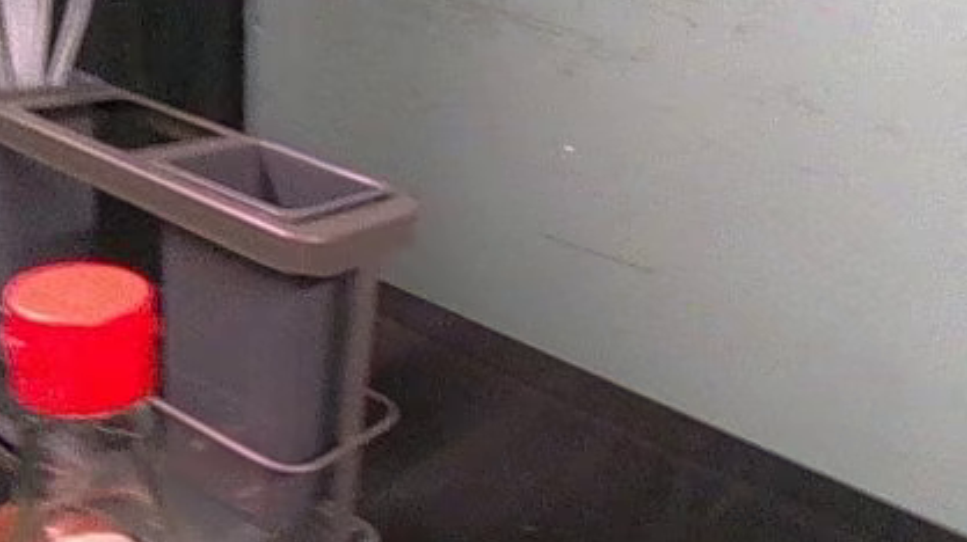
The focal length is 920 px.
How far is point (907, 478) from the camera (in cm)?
77.3
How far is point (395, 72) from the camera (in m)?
0.94
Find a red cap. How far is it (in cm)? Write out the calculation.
Location: (80, 325)
Edge pixels: (1, 339), (154, 339)
Span in pixels = 154 - 1 = 153 px
Real span ≈ 2.9 cm
Depth = focal length · real span / span in pixels = 920 · 2.9 / 153 = 17.4 cm
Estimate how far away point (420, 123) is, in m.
0.94
